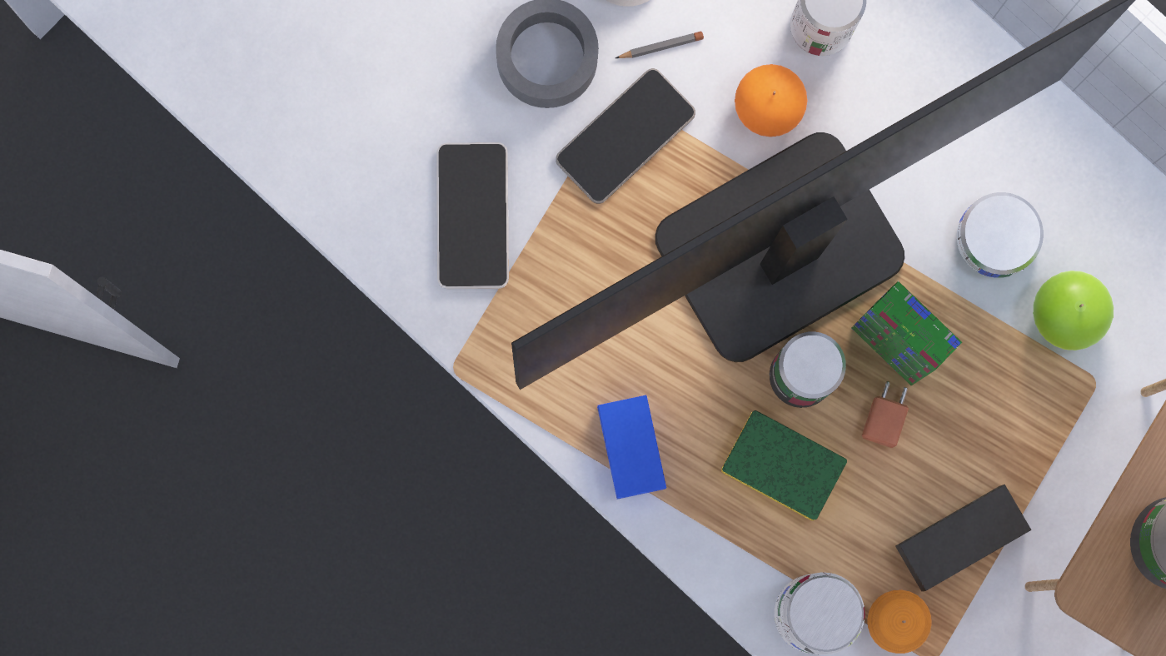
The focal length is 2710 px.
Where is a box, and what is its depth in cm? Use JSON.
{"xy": [906, 334], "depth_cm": 261.1}
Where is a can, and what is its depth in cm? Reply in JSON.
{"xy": [999, 235], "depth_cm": 276.7}
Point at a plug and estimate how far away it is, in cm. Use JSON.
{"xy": [885, 419], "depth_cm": 275.3}
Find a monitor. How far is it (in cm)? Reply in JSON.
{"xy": [798, 223], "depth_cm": 251.6}
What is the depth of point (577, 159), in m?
2.794
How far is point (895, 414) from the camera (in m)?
2.754
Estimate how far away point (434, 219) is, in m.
2.796
